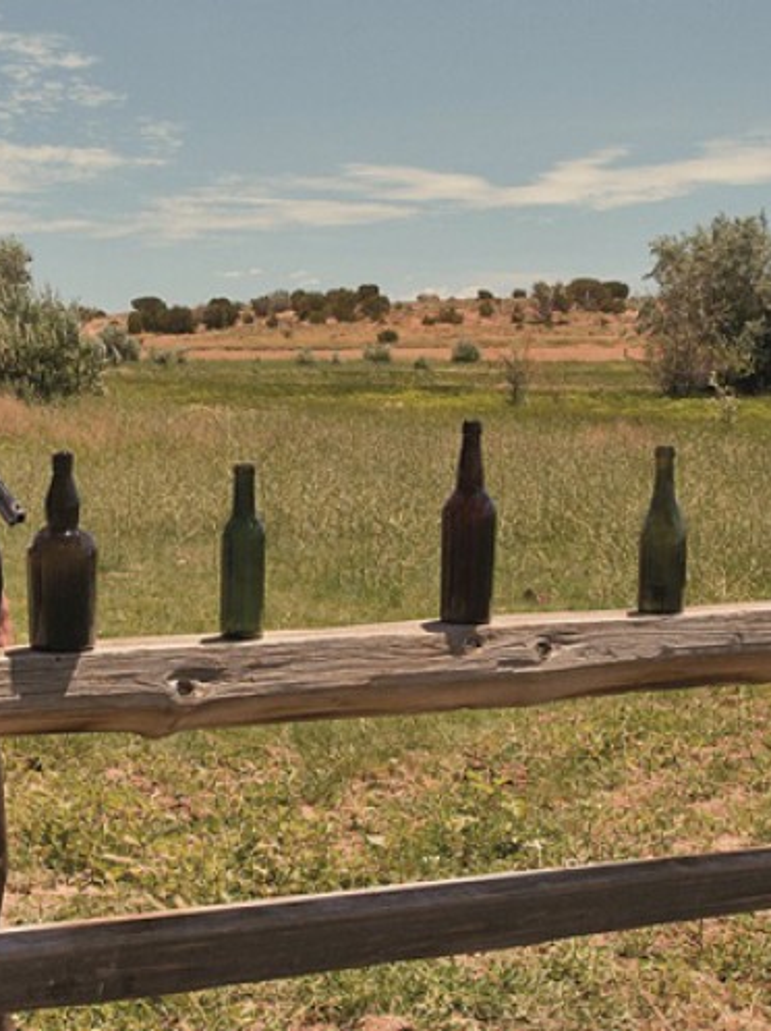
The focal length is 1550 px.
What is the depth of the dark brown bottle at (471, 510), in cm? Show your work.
Opposite edges: (470, 420), (467, 626)
Actual span ≈ 35.4 cm
Span in pixels = √((470 - 467)² + (626 - 420)²) = 206 px
Distance from the camera = focal length × actual span / span in pixels = 1550 × 35.4 / 206 = 266.4 cm
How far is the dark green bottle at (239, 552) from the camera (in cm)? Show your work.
Opposite edges: (244, 462), (240, 640)
Actual span ≈ 29.8 cm
Span in pixels = √((244 - 240)² + (640 - 462)²) = 178 px
Distance from the camera = focal length × actual span / span in pixels = 1550 × 29.8 / 178 = 259.5 cm
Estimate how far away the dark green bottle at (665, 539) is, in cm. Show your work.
Opposite edges: (666, 444), (659, 614)
Actual span ≈ 31.2 cm
Span in pixels = √((666 - 659)² + (614 - 444)²) = 170 px
Distance from the camera = focal length × actual span / span in pixels = 1550 × 31.2 / 170 = 284.5 cm
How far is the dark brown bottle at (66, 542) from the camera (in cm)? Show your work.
Opposite edges: (62, 451), (62, 654)
Actual span ≈ 32.0 cm
Span in pixels = 654 - 451 = 203 px
Distance from the camera = focal length × actual span / span in pixels = 1550 × 32.0 / 203 = 244.3 cm
